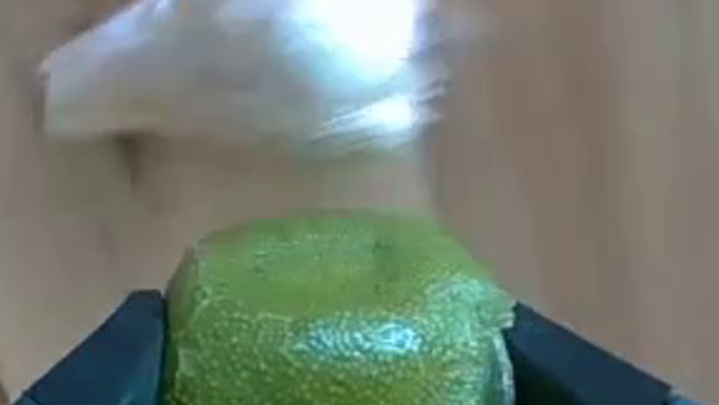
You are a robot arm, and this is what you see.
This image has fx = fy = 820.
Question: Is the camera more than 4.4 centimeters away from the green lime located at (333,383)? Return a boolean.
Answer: true

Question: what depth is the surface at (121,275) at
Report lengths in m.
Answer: around 0.152 meters

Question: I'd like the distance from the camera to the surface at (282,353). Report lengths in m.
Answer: around 0.090 meters

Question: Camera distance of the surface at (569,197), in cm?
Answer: around 15.4 centimeters

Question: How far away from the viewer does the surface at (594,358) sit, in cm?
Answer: around 8.8 centimeters

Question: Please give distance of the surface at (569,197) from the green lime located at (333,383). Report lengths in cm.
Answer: around 8.0 centimeters

